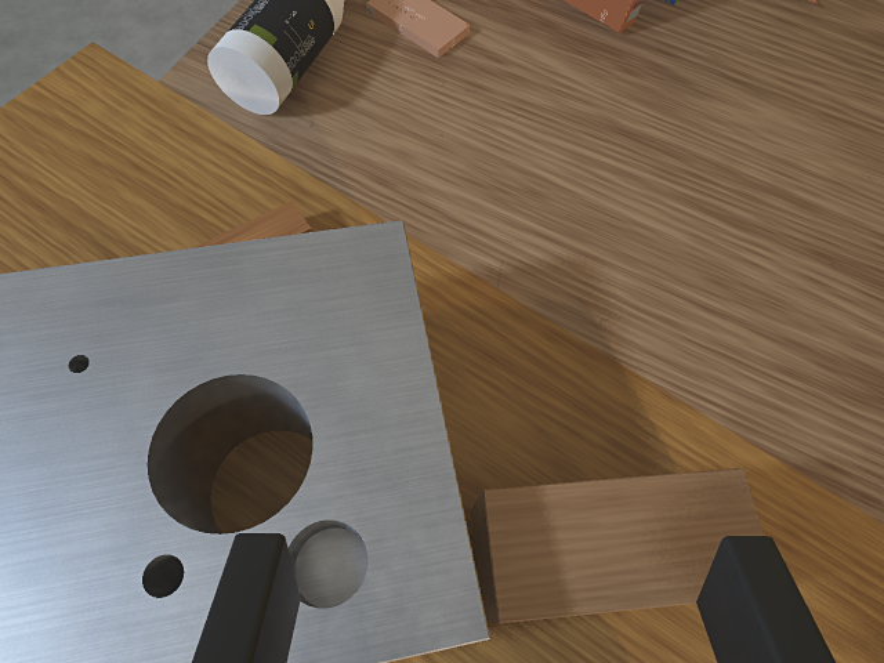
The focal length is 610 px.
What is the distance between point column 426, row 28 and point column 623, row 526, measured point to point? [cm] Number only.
32.0

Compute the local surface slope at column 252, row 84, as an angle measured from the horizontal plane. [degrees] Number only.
90

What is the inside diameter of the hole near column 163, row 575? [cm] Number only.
1.2

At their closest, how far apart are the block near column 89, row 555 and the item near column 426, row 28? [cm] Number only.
17.5

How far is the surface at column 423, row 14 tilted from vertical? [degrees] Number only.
90

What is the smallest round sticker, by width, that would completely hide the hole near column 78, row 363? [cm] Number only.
0.7

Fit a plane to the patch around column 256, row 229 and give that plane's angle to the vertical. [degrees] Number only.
90

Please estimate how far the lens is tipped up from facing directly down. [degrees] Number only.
25

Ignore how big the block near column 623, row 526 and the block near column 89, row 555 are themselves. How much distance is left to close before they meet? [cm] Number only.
0.6

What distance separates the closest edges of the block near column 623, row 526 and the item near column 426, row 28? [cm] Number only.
27.8

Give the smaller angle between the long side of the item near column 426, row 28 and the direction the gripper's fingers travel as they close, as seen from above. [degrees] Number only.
40

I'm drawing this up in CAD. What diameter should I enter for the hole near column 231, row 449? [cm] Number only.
5.4

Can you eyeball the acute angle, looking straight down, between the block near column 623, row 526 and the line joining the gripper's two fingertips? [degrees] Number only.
6

